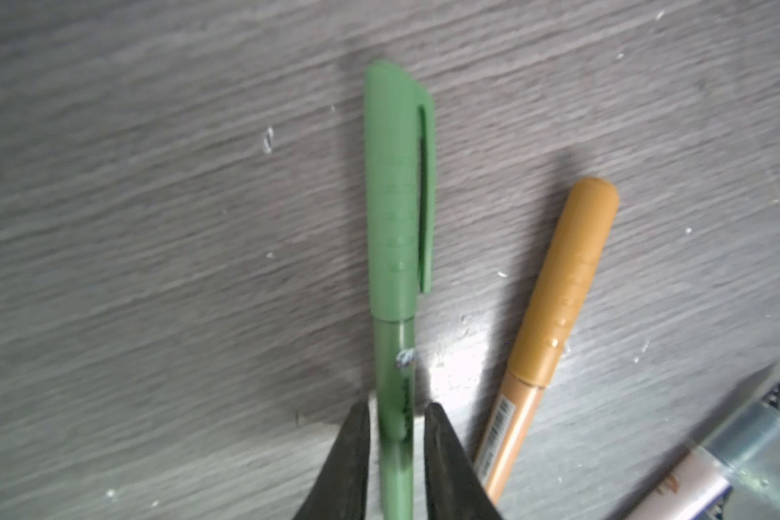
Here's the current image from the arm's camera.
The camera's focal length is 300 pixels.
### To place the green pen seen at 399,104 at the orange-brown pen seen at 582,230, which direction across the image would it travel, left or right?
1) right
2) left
1

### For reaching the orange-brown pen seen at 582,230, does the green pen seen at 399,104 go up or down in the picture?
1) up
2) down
2

